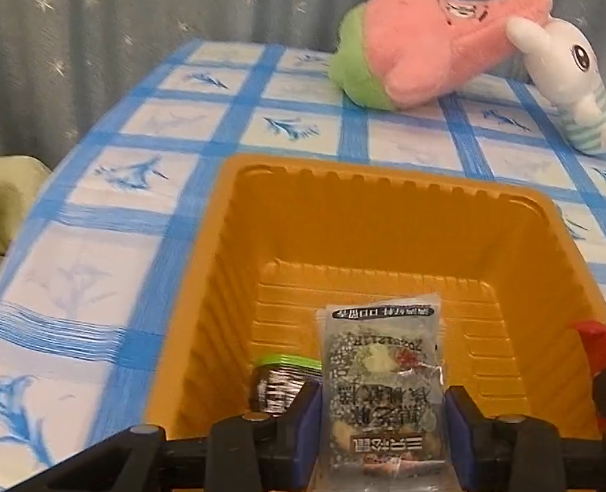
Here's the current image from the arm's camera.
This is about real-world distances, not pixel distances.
- how far apart the point at (264, 142) and the point at (88, 314)
- 23.8 cm
- For this image, determine the depth of the point at (339, 193).
- 32.0 cm
- Please tell me the depth of the point at (242, 131) as seen from the camera.
- 47.8 cm
- Is it the case that the point at (88, 314) is closer to the camera than the point at (25, 133)?
- yes
- Next: the point at (264, 142) or the point at (534, 389), which is closer to the camera?
- the point at (534, 389)
- depth from camera for the point at (463, 311)
- 31.9 cm
